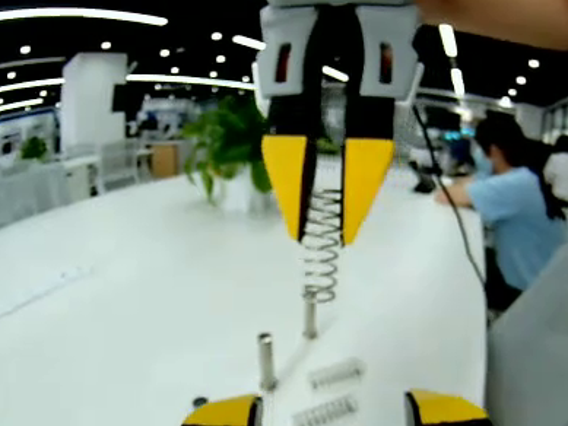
- the metal pin at (310, 318) distance to camera: 12.1 in
- farthest of point (504, 242) and point (219, 384): point (504, 242)
- deeper object, point (210, 390) vs point (120, 172): point (120, 172)
- measured distance the metal pin at (310, 318) to point (219, 384): 4.6 in
- point (133, 169) depth beyond point (375, 91): 113.0 in
- point (559, 337) z-depth: 7.2 in
